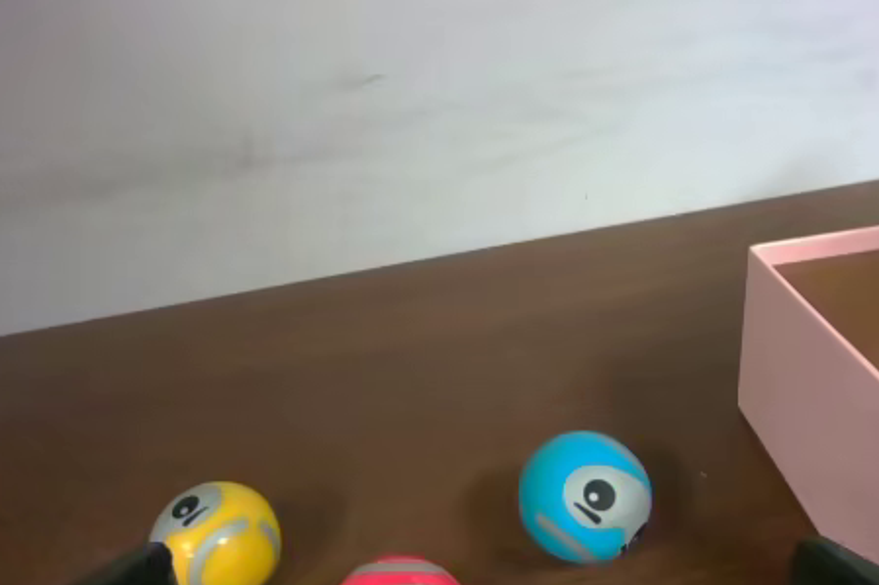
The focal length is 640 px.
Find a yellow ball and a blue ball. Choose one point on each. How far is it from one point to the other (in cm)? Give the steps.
Yellow ball: pixel (216, 527), depth ~ 27.6 cm
Blue ball: pixel (586, 488), depth ~ 26.3 cm
Difference in the image plane ~ 16.1 cm
Depth difference = 27.6 - 26.3 = 1.3 cm
Distance = sqrt(difference in the image plane**2 + depth difference**2) = sqrt(16.1**2 + 1.3**2) = 16.2 cm
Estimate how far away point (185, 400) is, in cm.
46.8
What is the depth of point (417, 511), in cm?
34.0
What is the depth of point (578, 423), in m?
0.381
